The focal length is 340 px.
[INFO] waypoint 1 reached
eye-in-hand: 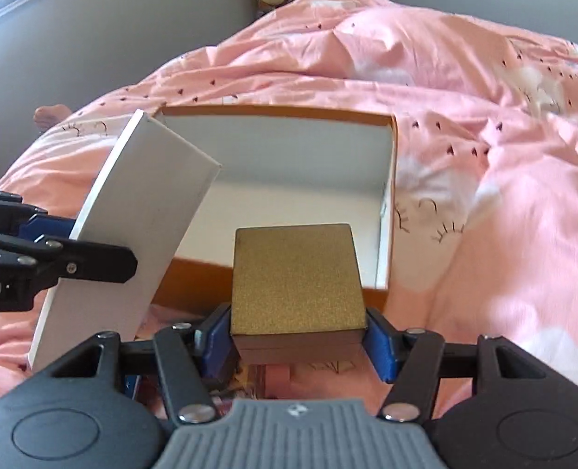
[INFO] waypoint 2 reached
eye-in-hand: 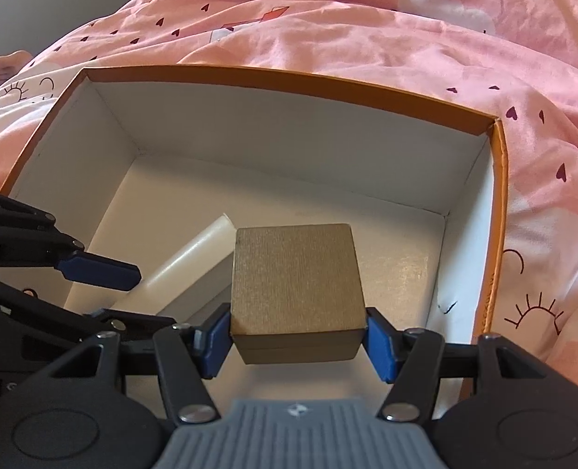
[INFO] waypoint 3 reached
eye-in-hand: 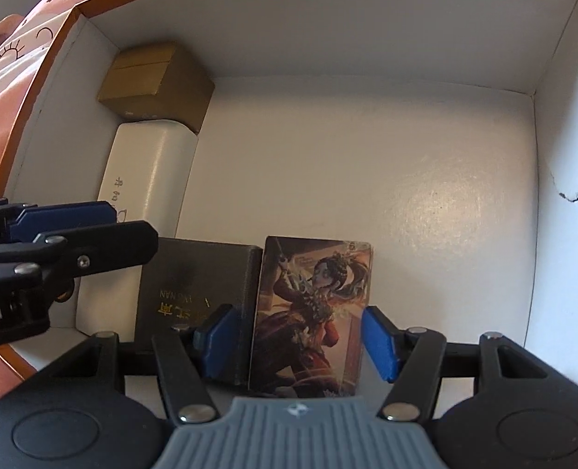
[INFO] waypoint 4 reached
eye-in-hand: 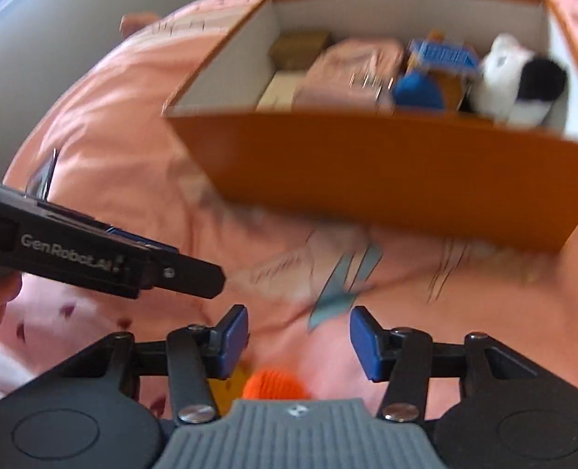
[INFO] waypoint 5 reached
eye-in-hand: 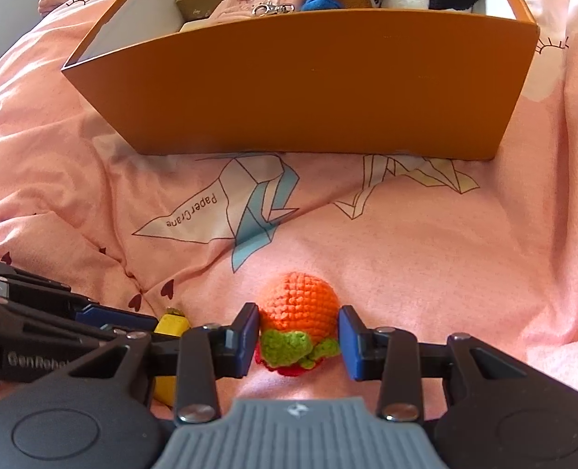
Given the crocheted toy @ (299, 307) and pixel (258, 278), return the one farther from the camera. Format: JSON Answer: {"value": "pixel (258, 278)"}
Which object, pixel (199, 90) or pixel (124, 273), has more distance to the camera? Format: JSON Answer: {"value": "pixel (124, 273)"}
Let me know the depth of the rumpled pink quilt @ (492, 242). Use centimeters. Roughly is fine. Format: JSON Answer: {"value_cm": 18}
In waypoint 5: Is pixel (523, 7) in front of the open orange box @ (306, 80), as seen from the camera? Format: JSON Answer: {"value": true}
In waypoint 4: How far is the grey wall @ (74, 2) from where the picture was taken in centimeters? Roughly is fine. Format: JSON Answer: {"value_cm": 88}
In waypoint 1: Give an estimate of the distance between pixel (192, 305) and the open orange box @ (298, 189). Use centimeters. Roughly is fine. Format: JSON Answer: {"value_cm": 21}
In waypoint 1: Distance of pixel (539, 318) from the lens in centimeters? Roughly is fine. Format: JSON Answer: {"value_cm": 21}
